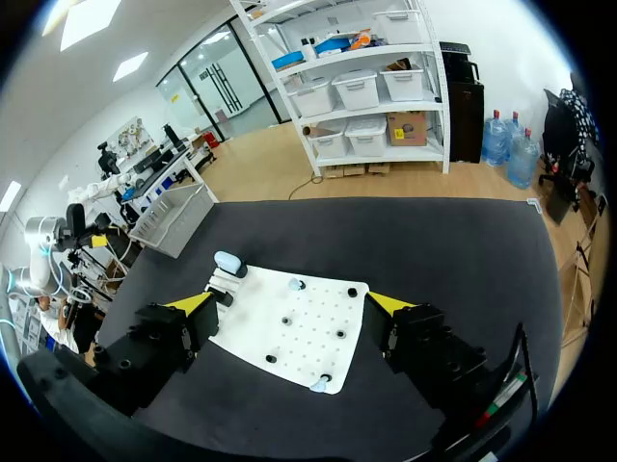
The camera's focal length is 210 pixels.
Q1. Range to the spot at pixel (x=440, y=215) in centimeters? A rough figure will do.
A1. 29 cm

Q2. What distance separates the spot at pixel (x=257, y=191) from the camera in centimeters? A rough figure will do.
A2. 211 cm

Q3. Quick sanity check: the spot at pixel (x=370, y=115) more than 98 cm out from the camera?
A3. Yes

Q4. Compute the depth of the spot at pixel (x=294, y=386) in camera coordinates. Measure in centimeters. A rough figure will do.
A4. 20 cm

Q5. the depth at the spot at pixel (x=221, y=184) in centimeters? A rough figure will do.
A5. 264 cm

